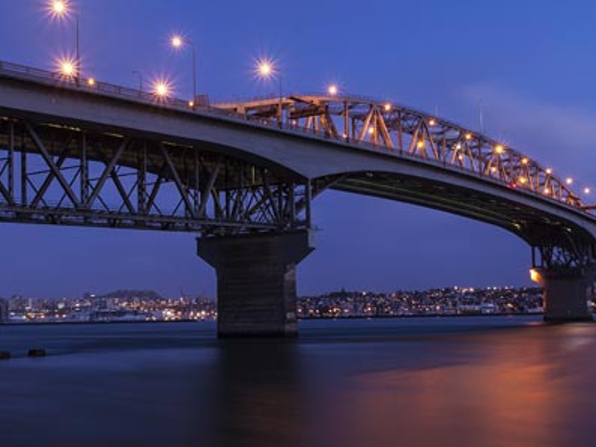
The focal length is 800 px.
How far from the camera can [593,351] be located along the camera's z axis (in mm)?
44800

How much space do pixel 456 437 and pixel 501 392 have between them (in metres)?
8.98

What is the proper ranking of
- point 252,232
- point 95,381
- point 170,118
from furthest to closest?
point 252,232 → point 170,118 → point 95,381

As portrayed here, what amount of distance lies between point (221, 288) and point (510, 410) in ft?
148

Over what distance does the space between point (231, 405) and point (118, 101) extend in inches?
1245

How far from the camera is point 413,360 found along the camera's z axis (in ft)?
128

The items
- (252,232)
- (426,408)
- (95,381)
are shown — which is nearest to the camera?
(426,408)

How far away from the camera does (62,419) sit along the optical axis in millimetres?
18088

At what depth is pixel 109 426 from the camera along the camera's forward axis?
1676 centimetres

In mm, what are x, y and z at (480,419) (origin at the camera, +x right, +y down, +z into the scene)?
(3995, 4277, 17448)

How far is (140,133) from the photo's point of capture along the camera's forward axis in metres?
50.6

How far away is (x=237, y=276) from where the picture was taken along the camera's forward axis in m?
61.6

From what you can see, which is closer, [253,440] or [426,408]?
[253,440]

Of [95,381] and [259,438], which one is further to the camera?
[95,381]

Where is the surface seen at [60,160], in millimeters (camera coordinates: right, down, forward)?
(-15092, -4021, 50737)

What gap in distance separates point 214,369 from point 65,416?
1523 centimetres

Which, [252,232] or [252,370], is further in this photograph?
[252,232]

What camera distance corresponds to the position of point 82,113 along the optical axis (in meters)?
46.6

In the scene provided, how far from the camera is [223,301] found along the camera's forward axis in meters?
62.5

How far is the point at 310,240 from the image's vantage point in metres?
60.7

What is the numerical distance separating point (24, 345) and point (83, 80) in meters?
38.1

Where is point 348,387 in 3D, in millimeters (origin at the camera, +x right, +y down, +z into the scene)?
(1589, 5179, 25135)

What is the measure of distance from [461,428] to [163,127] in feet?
127
